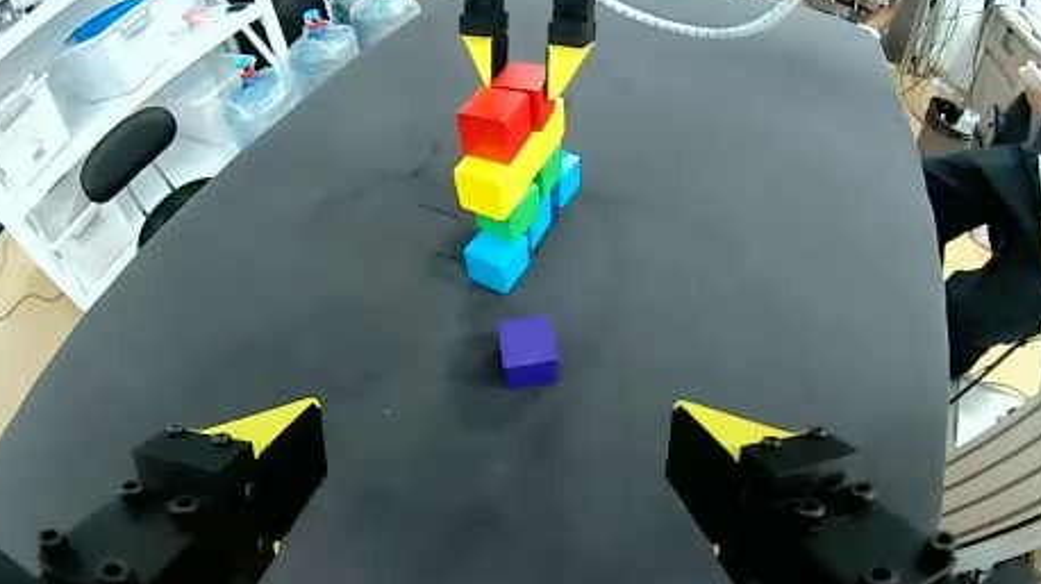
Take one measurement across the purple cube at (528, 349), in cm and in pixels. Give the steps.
Physical size: about 3.8 cm
Edge pixels: (524, 320), (533, 385)
Apparent size = sqrt((533 - 524)^2 + (385 - 320)^2) = 66 px
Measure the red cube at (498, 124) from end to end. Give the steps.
Physical size: about 4.2 cm
Edge pixels: (456, 117), (530, 131)
Apparent size = sqrt((530 - 456)^2 + (131 - 117)^2) = 75 px
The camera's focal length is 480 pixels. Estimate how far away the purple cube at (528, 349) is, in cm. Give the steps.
Distance from the camera = focal length * physical size / apparent size = 480 * 3.8 / 66 = 27.6 cm
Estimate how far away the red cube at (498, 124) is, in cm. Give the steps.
Distance from the camera = focal length * physical size / apparent size = 480 * 4.2 / 75 = 26.9 cm
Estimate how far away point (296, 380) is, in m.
0.285
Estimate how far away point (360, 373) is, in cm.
28.5
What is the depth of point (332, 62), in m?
1.543
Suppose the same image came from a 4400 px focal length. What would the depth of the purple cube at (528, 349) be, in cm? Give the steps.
Distance from the camera = focal length * physical size / apparent size = 4400 * 3.8 / 66 = 253.3 cm
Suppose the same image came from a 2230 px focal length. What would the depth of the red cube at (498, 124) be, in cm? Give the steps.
Distance from the camera = focal length * physical size / apparent size = 2230 * 4.2 / 75 = 124.9 cm
